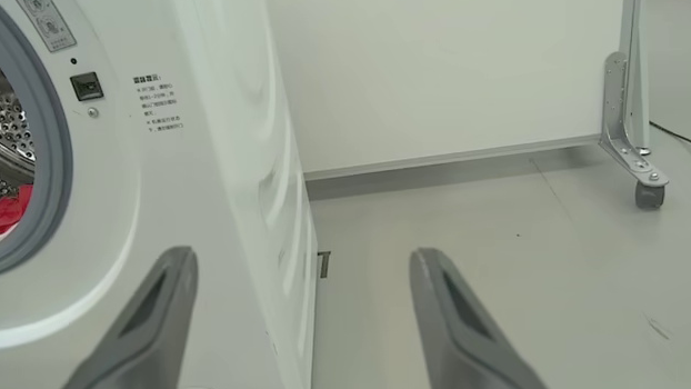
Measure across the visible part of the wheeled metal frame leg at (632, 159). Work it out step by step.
Real span ≈ 25.3 cm
Endpoints: (604, 73), (649, 208)
Span in pixels = √((649 - 604)² + (208 - 73)²) = 142 px
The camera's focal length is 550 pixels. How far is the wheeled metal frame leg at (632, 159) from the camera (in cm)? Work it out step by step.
Distance from the camera = focal length · real span / span in pixels = 550 · 25.3 / 142 = 98.0 cm
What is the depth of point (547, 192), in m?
1.041
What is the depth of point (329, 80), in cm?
98.6
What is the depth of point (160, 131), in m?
0.445
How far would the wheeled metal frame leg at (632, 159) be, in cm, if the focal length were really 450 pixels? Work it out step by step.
Distance from the camera = focal length · real span / span in pixels = 450 · 25.3 / 142 = 80.2 cm
